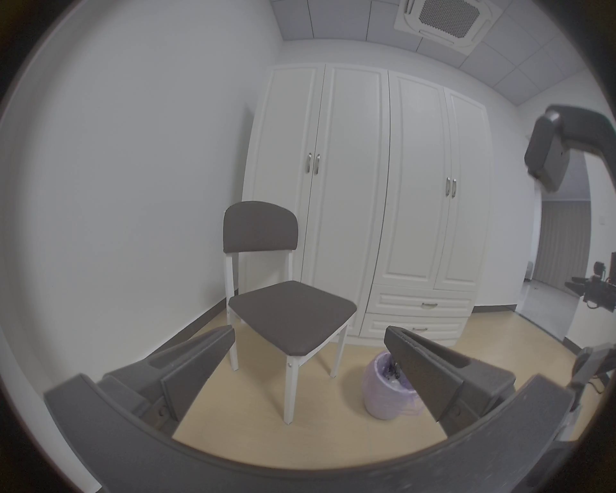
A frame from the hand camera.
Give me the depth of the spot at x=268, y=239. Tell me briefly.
Along the camera's viewing axis, the spot at x=268, y=239 is 69.4 centimetres out.
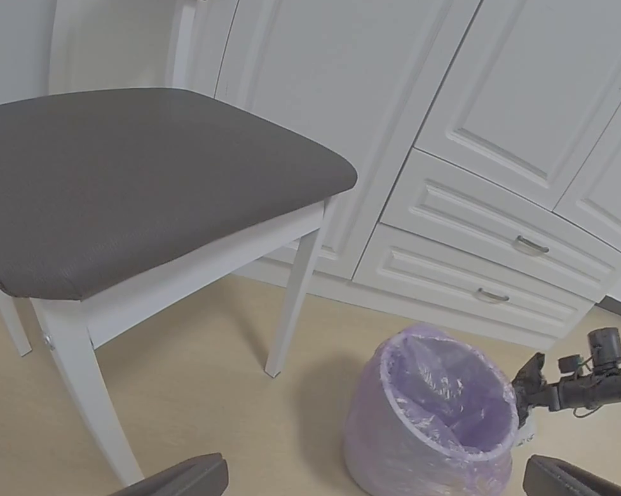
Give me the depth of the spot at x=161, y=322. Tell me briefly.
Along the camera's viewing axis, the spot at x=161, y=322 is 67.4 centimetres out.
